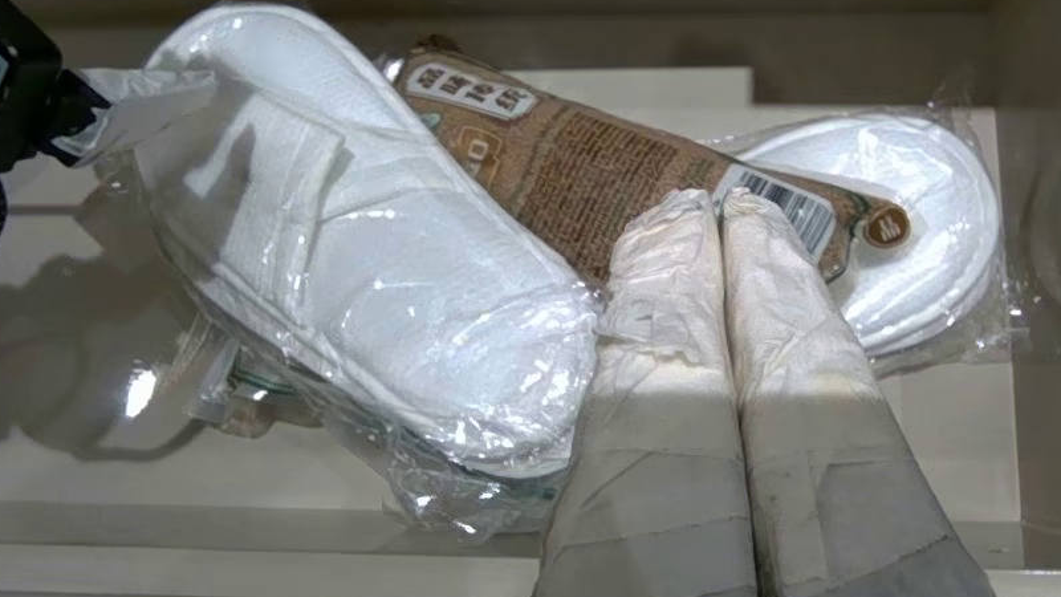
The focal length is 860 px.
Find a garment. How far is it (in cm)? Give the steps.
Pixel: (340, 242)
Endpoints: (270, 344), (455, 164)
Size in the image = sqrt((455 - 270)^2 + (344 - 164)^2) = 258 px
True size ≈ 9.3 cm
Depth = focal length * true size / size in the image = 860 * 9.3 / 258 = 31.0 cm
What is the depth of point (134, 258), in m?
0.416
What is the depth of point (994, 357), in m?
0.352
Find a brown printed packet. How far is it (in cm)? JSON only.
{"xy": [576, 169], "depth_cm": 33.6}
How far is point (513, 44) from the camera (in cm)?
41.0
